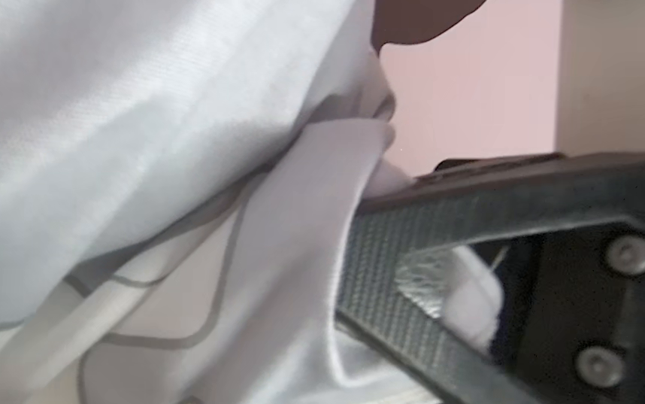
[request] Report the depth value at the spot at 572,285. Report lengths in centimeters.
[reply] Approx. 11.3 centimeters.
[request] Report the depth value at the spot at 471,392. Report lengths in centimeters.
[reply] Approx. 9.7 centimeters.
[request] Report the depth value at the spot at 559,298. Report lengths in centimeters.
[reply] Approx. 11.4 centimeters.
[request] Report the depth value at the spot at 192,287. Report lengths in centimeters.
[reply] Approx. 8.9 centimeters.
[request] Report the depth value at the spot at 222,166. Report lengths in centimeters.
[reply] Approx. 8.5 centimeters.
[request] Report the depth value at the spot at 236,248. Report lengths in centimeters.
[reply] Approx. 8.8 centimeters.
